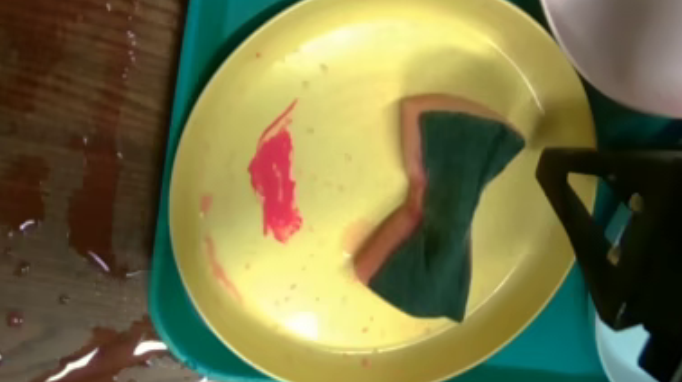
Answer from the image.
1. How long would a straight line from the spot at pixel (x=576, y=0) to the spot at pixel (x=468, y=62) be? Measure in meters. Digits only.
0.051
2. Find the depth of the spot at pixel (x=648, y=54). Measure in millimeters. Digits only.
271
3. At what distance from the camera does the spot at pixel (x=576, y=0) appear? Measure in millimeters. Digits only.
254
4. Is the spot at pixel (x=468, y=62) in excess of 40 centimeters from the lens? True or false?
false
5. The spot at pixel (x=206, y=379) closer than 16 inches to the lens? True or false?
true
